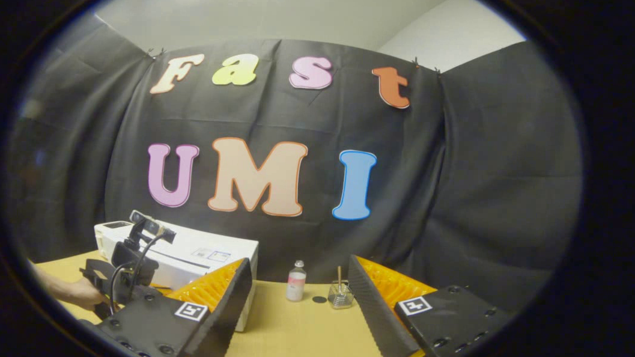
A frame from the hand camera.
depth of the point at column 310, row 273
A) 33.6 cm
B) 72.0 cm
B

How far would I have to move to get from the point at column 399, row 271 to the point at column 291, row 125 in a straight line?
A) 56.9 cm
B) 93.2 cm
B

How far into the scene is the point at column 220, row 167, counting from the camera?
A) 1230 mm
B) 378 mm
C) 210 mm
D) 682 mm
D

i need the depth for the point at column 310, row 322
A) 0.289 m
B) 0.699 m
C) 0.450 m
C

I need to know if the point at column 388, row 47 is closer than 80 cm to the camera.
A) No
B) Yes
A

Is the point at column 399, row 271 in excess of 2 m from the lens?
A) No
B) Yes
A

